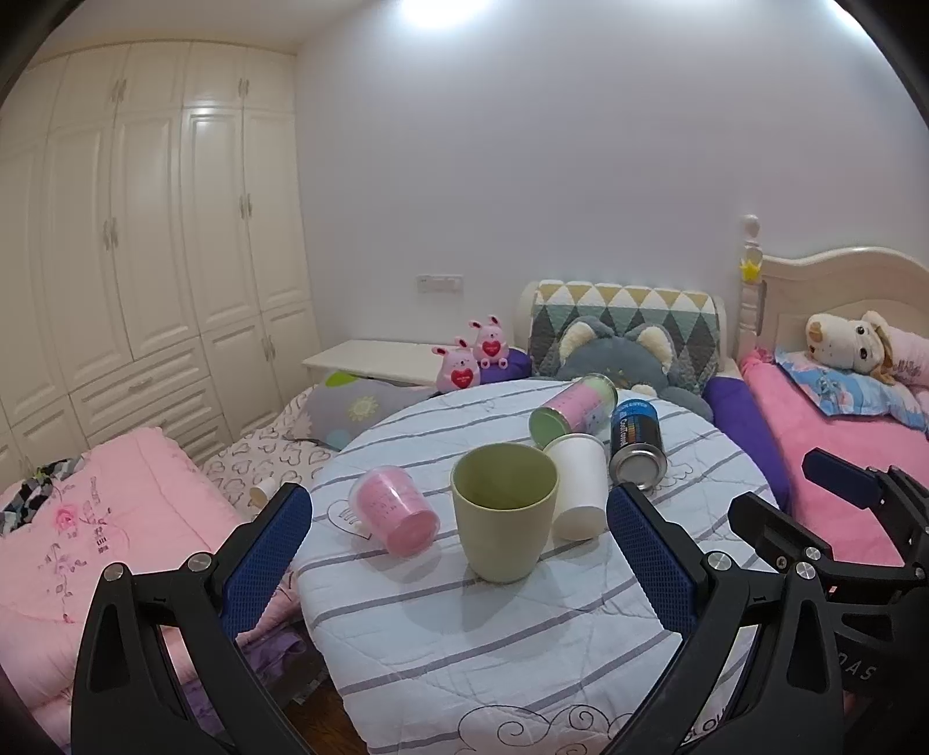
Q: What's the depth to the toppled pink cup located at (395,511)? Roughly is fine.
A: The toppled pink cup located at (395,511) sits about 28 centimetres away.
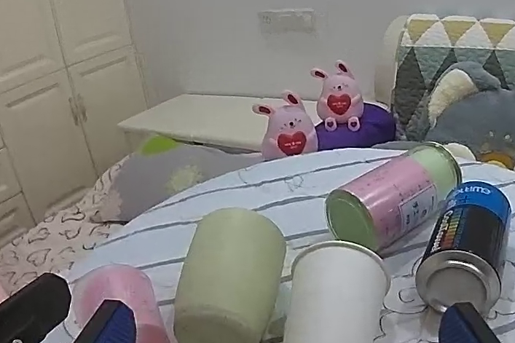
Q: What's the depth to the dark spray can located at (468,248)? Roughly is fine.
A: The dark spray can located at (468,248) sits about 29 centimetres away.
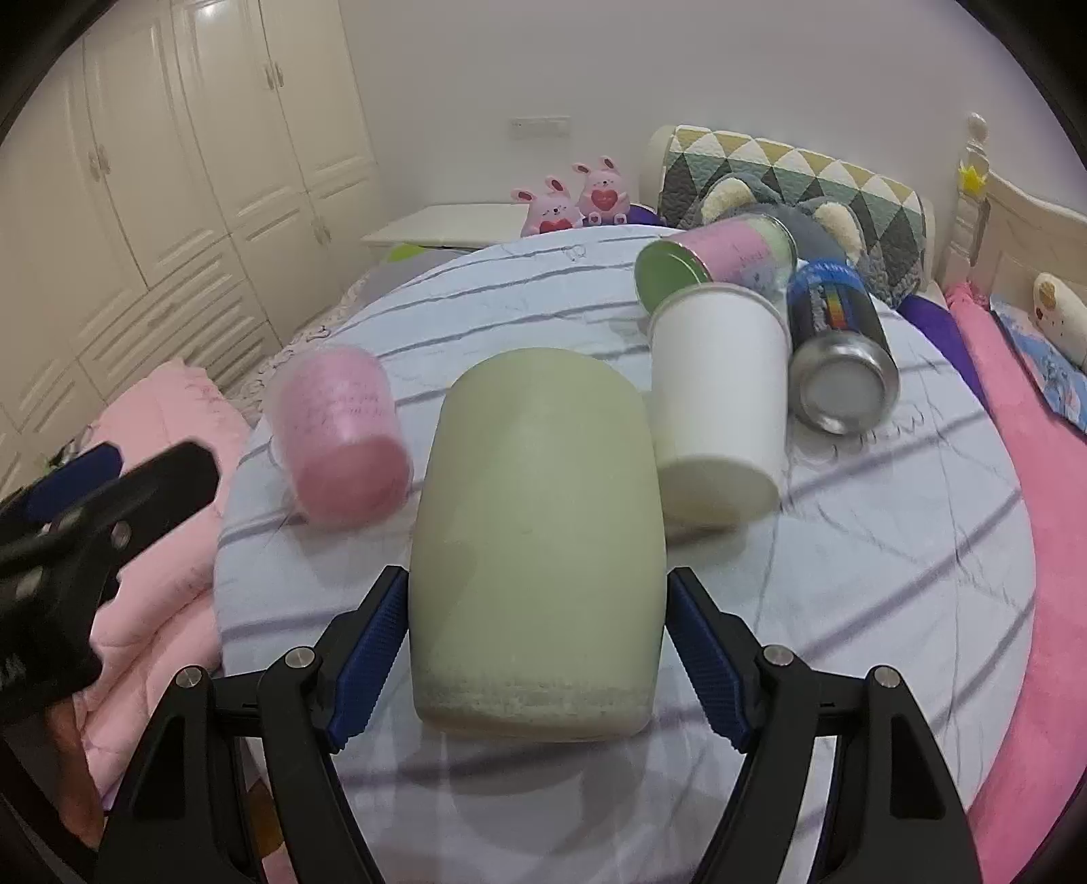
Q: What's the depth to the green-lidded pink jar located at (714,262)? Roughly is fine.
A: The green-lidded pink jar located at (714,262) sits about 21 centimetres away.
